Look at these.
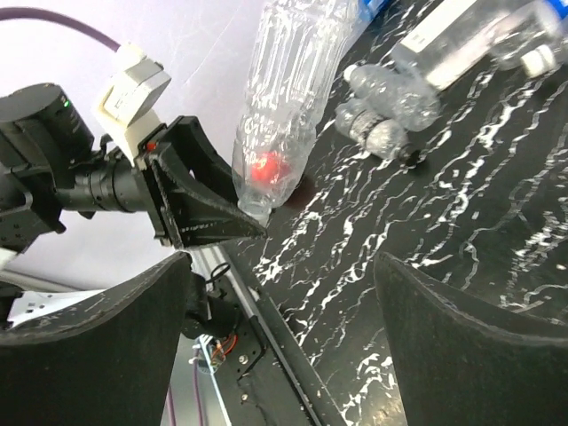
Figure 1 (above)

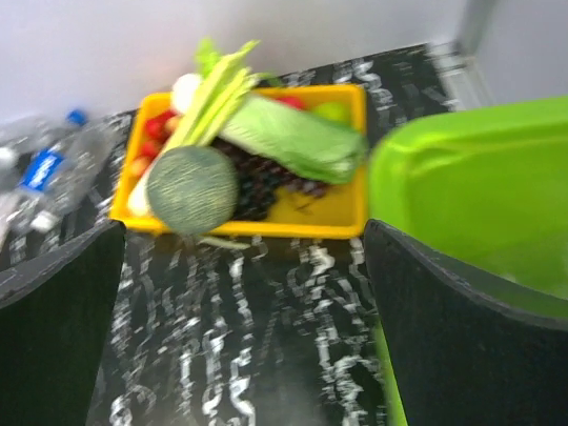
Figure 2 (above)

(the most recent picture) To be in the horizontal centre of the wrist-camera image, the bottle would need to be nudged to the right.
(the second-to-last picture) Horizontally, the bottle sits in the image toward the right.
